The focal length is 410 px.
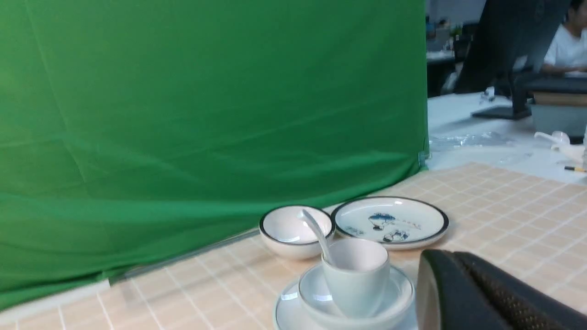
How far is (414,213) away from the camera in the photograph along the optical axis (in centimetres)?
73.3

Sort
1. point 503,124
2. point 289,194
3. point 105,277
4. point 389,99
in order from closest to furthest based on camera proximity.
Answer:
point 105,277, point 289,194, point 389,99, point 503,124

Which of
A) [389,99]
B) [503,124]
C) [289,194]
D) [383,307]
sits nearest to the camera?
[383,307]

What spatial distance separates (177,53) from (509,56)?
142.2 centimetres

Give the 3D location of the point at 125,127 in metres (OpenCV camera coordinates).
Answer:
(-0.239, -0.060, 0.588)

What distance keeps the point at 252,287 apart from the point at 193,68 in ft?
1.08

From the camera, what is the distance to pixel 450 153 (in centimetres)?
111.0

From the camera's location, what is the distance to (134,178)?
61.0 cm

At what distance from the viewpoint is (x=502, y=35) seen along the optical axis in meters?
1.49

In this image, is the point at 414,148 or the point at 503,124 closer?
the point at 414,148

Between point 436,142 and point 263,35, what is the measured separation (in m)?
0.74

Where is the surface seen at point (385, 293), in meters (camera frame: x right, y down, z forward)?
(0.100, 0.136, 0.459)

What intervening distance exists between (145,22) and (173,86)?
0.303ft

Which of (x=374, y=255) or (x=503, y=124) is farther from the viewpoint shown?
(x=503, y=124)

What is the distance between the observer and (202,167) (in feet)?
2.17

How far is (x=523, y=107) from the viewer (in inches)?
60.79

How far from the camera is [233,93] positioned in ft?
2.17

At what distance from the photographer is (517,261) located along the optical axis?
1.918 ft

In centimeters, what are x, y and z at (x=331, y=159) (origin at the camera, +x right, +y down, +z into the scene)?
(7.0, -2.1, 80.3)

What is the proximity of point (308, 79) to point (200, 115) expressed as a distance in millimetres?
209

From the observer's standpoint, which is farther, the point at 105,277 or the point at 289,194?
the point at 289,194

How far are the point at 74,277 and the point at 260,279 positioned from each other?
0.858 ft

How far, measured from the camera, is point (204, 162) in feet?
2.17
